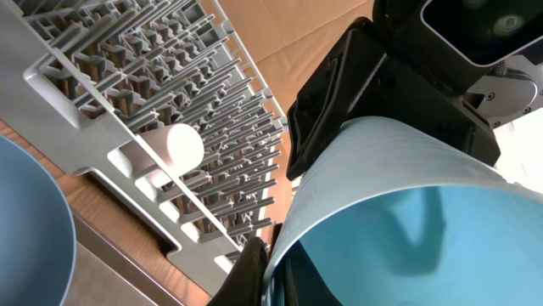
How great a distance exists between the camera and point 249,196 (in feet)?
1.70

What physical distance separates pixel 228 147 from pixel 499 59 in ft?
1.63

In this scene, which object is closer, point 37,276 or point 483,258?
point 483,258

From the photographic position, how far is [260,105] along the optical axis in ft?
2.30

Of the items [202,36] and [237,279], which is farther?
[202,36]

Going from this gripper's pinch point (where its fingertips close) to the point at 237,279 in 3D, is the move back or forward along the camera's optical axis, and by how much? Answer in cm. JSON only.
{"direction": "back", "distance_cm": 3.1}

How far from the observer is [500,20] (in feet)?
0.38

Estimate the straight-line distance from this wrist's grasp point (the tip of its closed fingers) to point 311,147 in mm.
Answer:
54

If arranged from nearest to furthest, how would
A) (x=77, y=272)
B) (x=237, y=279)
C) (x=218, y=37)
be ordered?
(x=237, y=279)
(x=77, y=272)
(x=218, y=37)

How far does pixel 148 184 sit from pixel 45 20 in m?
0.23

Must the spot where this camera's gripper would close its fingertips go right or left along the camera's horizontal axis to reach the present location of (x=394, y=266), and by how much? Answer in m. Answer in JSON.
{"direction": "right", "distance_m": 0.053}

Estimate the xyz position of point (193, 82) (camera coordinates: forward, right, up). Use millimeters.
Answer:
(586, -171, 152)

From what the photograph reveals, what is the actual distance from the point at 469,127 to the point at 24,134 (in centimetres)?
37.2

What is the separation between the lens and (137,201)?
0.32m

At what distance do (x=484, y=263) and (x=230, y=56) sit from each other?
65.9cm

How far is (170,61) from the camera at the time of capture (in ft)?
1.69

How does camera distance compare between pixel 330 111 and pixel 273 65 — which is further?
pixel 273 65

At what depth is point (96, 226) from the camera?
0.993ft

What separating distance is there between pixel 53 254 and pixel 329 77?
0.26 m

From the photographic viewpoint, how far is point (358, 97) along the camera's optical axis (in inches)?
5.15

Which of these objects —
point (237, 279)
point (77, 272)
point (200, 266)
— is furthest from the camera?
point (200, 266)

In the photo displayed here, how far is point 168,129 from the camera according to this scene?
0.32 metres

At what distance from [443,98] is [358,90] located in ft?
0.16

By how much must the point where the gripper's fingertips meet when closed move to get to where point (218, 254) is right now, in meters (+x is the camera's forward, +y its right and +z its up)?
(0.270, -0.072, -0.101)

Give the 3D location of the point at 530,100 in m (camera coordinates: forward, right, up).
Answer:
(0.219, 0.207, 0.042)

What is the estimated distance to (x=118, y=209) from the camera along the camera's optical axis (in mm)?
336

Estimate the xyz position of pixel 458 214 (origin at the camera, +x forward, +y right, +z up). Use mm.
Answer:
(99, 67, -22)
